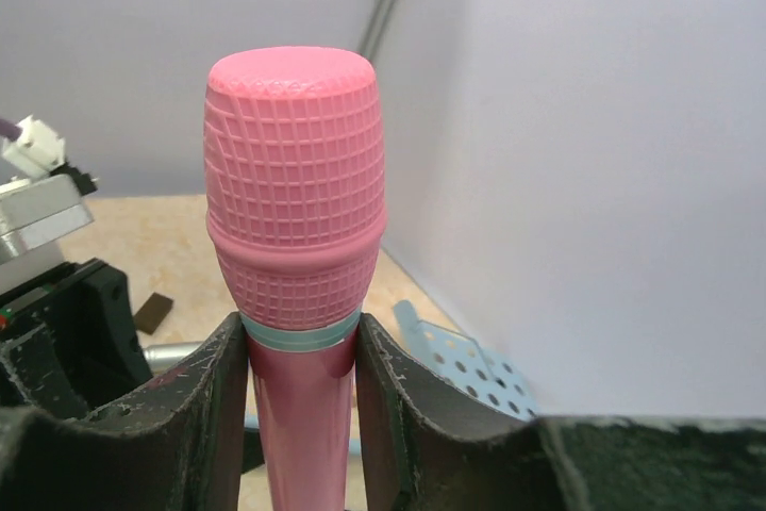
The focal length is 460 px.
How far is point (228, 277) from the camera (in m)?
0.12
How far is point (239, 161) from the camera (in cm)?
9.4
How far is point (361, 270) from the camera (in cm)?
11.3
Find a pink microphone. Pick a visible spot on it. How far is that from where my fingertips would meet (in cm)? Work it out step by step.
Where the fingertips would meet: at (305, 322), depth ≈ 14.9 cm
Pink microphone: at (293, 122), depth ≈ 8.8 cm
Forward = object depth − fingertip depth = 8.8 − 14.9 = -6.1 cm
Right of the fingertips ≈ -0.1 cm
Down from the fingertips ≈ -4.7 cm
Straight-line distance = √(forward² + right² + down²) = √((-6.1)² + (-0.1)² + (-4.7)²) = 7.7 cm
